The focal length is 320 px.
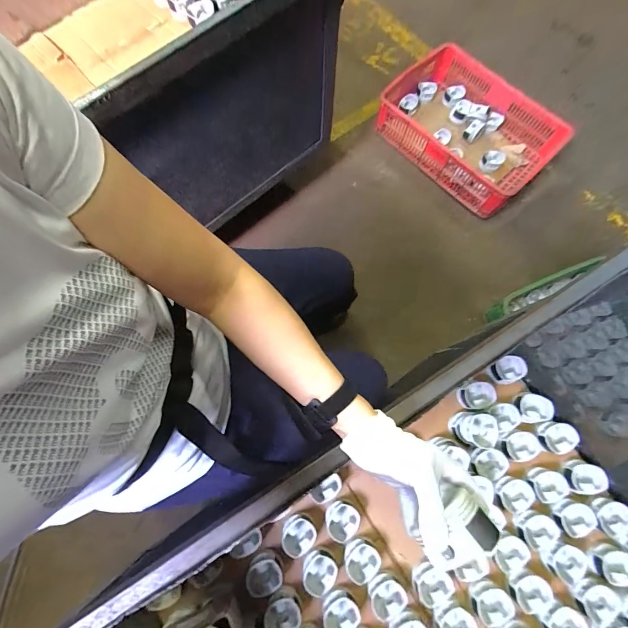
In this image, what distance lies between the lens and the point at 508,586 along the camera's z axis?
719 mm

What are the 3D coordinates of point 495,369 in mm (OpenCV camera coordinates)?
(476, 145, 842)

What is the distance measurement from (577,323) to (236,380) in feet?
3.727

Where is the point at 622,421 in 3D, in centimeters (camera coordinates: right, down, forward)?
(92.6, 32.2, 96.5)

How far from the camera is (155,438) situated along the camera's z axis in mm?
359

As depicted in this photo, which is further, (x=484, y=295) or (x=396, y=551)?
(x=484, y=295)

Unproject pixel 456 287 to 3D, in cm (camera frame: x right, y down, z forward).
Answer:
(53.1, -9.8, 120.2)

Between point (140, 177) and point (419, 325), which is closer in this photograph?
point (140, 177)

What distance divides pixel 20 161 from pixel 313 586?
86.9 centimetres

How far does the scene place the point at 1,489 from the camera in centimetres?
17.8

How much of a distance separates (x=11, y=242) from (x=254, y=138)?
2.215ft

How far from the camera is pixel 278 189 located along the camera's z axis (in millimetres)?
1183

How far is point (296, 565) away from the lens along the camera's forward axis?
0.766 m

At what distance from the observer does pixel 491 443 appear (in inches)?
29.30

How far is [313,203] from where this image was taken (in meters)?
1.194

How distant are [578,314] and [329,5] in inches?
43.76

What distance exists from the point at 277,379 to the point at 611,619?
94.5cm

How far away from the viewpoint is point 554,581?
70.9 cm

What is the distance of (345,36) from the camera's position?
4.368 feet

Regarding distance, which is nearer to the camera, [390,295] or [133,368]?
[133,368]

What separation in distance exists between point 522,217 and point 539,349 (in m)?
0.545

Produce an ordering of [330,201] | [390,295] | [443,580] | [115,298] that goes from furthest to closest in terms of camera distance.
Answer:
[390,295] → [330,201] → [443,580] → [115,298]

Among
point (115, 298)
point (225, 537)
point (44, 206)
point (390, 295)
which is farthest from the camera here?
point (390, 295)
